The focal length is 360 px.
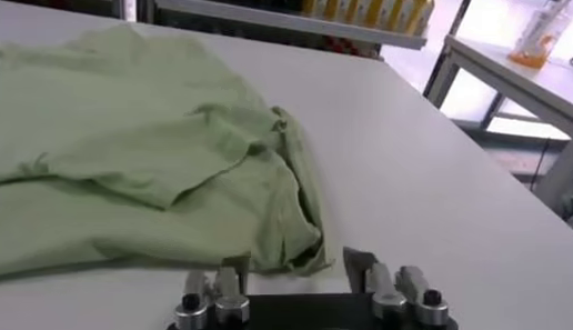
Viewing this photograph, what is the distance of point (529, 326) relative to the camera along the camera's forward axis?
0.236 m

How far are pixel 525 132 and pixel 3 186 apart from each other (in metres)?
2.988

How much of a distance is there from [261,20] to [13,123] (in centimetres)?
92.9

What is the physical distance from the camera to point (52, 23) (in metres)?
0.487

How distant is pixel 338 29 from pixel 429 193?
3.080 feet

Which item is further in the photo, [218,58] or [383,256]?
[218,58]

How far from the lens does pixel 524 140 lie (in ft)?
8.478

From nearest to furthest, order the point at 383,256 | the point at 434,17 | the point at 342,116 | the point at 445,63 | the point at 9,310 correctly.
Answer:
the point at 9,310 < the point at 383,256 < the point at 342,116 < the point at 445,63 < the point at 434,17

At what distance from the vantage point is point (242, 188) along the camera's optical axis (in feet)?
0.895

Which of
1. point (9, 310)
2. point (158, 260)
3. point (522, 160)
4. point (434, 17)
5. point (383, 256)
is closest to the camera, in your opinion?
point (9, 310)

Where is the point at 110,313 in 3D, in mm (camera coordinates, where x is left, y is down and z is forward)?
(91, 77, 185)

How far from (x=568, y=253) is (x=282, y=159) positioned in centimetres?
26.5

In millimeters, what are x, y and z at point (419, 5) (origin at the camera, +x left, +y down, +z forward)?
(-436, -524, 1203)

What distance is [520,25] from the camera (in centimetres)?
208.4

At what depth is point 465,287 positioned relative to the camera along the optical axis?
9.96 inches

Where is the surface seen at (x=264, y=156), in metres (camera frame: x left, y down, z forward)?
(0.018, -0.007, 0.311)

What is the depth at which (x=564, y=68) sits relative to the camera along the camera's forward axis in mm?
1119

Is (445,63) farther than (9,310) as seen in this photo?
Yes

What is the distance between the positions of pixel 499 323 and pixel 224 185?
210mm

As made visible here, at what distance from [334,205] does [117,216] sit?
163 millimetres

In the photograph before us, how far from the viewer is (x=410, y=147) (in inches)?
16.58

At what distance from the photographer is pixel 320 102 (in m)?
0.472

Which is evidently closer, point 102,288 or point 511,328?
point 102,288
